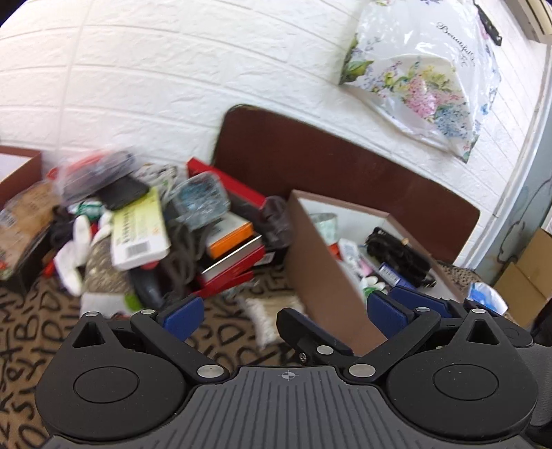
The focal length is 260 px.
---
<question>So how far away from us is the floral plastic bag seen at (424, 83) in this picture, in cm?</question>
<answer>40.7</answer>
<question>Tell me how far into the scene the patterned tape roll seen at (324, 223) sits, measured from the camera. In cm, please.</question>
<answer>45.0</answer>
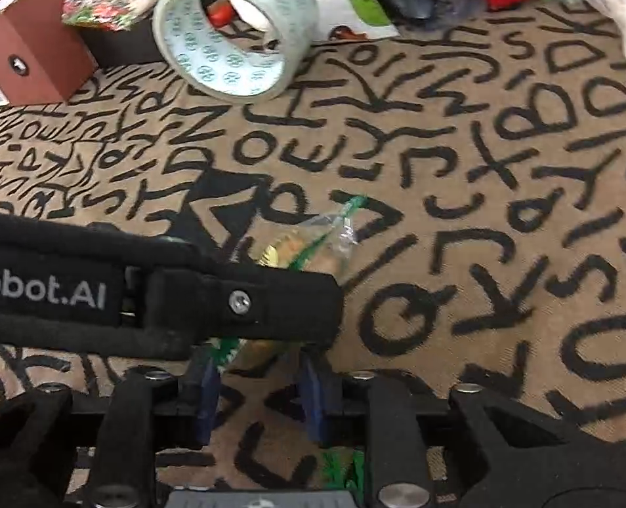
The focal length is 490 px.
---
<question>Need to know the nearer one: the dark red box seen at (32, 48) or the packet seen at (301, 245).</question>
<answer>packet</answer>
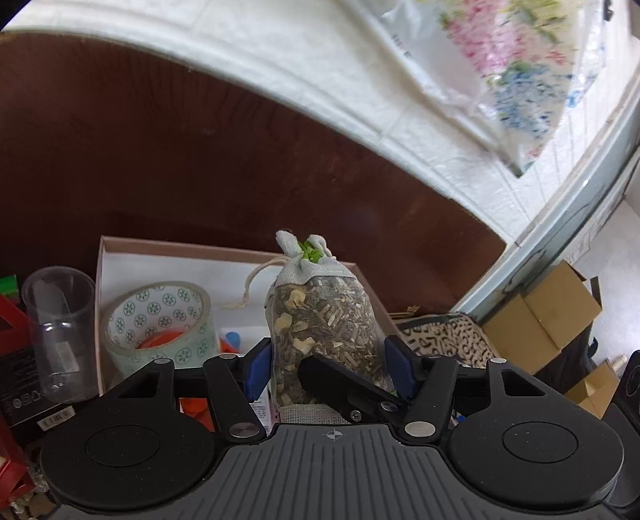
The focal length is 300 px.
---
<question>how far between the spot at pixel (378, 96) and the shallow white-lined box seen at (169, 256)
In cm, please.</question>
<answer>22.1</answer>
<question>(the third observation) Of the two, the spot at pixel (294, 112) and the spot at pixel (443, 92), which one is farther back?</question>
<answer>spot at pixel (443, 92)</answer>
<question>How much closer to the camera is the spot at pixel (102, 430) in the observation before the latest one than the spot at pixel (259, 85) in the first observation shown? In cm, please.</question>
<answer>32.2</answer>
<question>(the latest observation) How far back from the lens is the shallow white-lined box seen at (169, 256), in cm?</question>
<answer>20.4</answer>
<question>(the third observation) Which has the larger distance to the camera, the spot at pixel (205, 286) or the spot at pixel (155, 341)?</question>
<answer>spot at pixel (205, 286)</answer>
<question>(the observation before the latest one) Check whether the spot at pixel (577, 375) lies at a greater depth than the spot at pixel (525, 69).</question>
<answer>No.</answer>
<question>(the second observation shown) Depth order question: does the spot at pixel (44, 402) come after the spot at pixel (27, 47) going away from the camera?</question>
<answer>No.</answer>
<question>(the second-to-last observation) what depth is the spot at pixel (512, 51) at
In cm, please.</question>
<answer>25.1</answer>
